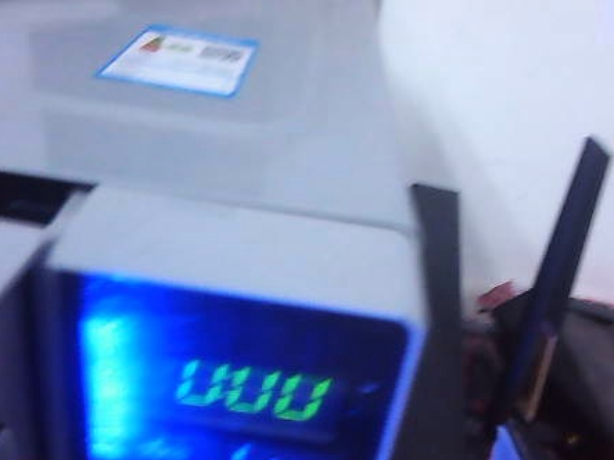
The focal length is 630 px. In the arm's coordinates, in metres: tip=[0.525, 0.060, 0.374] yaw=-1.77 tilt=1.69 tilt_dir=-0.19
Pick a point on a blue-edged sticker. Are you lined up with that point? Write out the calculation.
Blue-edged sticker: pixel (172, 57)
Where the gripper would land if lowered straight down: (251, 458)
Error right in the image ≈ -0.051 m
Error up in the image ≈ 0.169 m
Image right, in the arm's axes = (cos(yaw), sin(yaw)) = (cos(-1.77), sin(-1.77)) = (-0.198, -0.980)
Image up, in the arm's axes = (-sin(yaw), cos(yaw)) = (0.980, -0.198)
Move = error right × image right + error up × image up = -0.051 × (-0.198, -0.980) + 0.169 × (0.980, -0.198) = (0.176, 0.017) m
Target = tip + move = (0.525, 0.060) + (0.176, 0.017) = (0.701, 0.077) m
Length of the move = √(0.176² + 0.017²) = 0.177 m
Lined up (within 0.02 m)? 0.177 ≥ 0.02, so no
